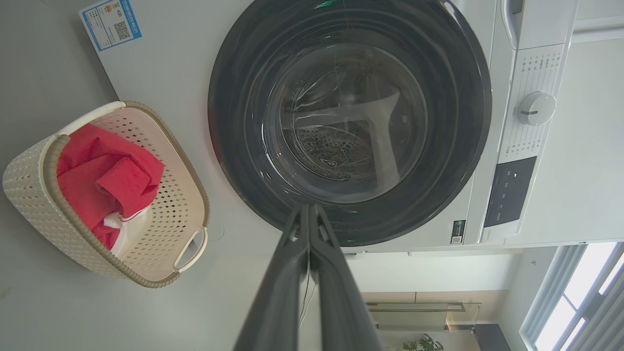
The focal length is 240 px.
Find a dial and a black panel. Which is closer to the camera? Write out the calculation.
Dial: pixel (536, 107), depth ≈ 35.3 cm
Black panel: pixel (510, 191), depth ≈ 42.8 cm
Compare the depths: 35.3 < 42.8
Closer: dial
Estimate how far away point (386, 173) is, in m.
0.465
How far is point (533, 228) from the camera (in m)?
0.475
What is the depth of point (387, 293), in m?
3.745
